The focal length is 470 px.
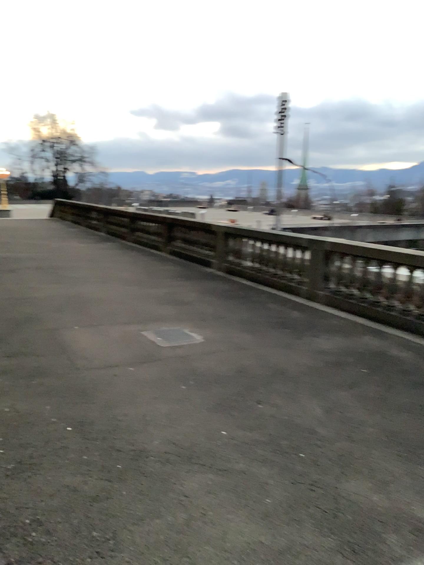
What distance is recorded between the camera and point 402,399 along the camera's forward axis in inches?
163

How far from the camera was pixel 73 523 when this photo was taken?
2396 millimetres

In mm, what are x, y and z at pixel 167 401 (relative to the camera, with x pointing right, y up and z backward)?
(-353, -1023, -3832)

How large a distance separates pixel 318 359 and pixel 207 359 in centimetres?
118

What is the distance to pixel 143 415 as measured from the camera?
358 cm

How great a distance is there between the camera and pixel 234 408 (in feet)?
12.4

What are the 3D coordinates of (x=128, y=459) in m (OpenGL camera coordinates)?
(-0.53, -1.16, -2.98)

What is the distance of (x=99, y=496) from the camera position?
2607 millimetres

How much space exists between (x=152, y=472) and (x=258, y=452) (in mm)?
736

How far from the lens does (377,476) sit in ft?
9.73

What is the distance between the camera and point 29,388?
12.9 ft

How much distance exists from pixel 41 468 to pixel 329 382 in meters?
2.66

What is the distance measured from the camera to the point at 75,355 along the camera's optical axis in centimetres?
475

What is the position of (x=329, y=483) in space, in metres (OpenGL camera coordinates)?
(0.72, -1.26, -2.86)

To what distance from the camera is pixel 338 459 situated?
3.13 metres

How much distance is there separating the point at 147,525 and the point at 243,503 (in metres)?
0.55
